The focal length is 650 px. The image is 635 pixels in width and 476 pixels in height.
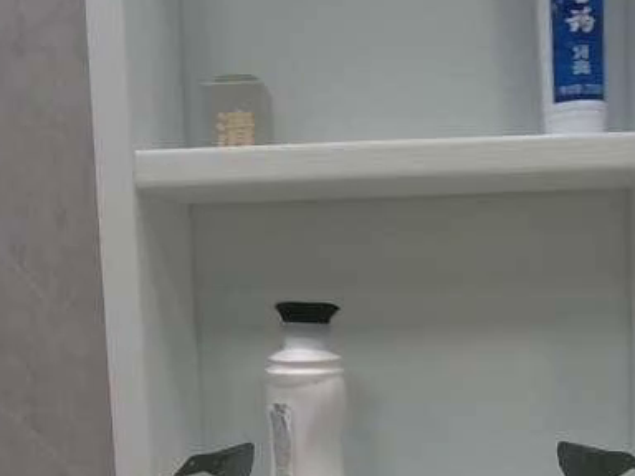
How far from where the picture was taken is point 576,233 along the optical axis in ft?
1.283

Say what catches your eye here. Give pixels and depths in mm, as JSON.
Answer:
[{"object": "black cap", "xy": [308, 313], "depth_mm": 330}, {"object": "blue tube", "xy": [572, 9], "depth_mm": 345}]

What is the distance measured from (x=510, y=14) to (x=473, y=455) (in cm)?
27.1

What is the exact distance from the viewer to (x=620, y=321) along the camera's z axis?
0.386 metres

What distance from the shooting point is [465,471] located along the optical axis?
391 millimetres

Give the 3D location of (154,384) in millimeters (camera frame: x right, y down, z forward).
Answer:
(-79, 72, 318)

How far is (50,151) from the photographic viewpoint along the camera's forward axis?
0.424 metres

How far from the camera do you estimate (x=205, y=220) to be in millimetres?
409

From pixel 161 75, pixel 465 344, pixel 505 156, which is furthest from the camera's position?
pixel 465 344

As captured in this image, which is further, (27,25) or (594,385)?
(27,25)

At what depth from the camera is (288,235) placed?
406 millimetres

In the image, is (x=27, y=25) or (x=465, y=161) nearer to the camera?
(x=465, y=161)

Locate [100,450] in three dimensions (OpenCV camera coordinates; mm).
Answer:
(-138, 136, 414)

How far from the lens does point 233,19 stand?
1.345ft

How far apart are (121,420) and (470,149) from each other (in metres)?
0.207

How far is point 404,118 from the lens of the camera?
40.0 cm

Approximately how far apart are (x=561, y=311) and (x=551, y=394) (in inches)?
2.06

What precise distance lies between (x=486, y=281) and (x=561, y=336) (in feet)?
0.190
